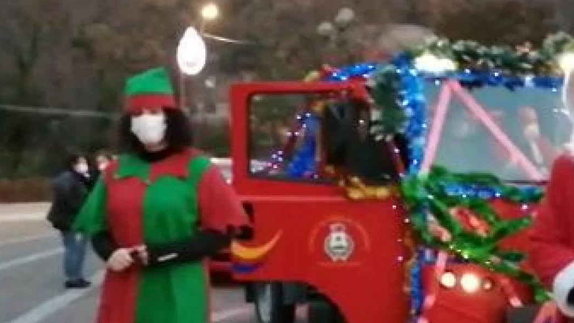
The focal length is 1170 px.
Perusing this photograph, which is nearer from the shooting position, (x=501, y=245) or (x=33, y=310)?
(x=501, y=245)

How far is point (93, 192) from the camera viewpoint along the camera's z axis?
15.4 feet

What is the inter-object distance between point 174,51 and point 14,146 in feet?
24.5

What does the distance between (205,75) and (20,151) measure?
822 centimetres

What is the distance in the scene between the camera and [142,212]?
14.7 feet

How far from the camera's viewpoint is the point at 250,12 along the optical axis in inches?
1961

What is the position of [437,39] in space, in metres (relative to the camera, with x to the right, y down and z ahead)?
(0.93, -0.75, 7.22)

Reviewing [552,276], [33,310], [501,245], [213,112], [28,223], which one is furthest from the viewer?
[213,112]

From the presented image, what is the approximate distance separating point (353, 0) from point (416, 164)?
45.3 meters

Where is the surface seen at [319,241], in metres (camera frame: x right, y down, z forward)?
(0.19, 0.47, 6.88)

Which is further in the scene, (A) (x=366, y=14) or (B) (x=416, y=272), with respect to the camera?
(A) (x=366, y=14)

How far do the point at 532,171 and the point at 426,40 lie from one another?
3.58ft

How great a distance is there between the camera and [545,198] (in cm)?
361

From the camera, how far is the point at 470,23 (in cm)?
3793

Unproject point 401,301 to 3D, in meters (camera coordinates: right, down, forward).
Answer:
(0.65, 0.79, 6.62)

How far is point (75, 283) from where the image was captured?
14.4 meters

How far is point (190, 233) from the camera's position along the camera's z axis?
4512mm

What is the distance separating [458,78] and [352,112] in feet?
2.25

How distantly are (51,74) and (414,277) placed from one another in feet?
146

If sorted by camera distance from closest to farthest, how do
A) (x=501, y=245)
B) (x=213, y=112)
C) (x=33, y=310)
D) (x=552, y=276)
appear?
1. (x=552, y=276)
2. (x=501, y=245)
3. (x=33, y=310)
4. (x=213, y=112)

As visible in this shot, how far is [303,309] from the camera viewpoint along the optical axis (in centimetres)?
1121

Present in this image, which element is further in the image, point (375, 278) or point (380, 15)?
point (380, 15)

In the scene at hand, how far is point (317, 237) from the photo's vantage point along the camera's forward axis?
6889mm
